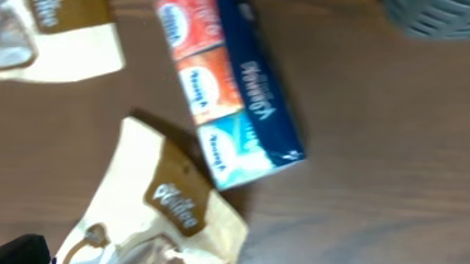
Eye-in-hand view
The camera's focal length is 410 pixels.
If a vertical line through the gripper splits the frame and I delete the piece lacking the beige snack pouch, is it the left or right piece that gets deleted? right
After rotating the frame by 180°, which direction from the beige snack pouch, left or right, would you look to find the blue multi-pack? left
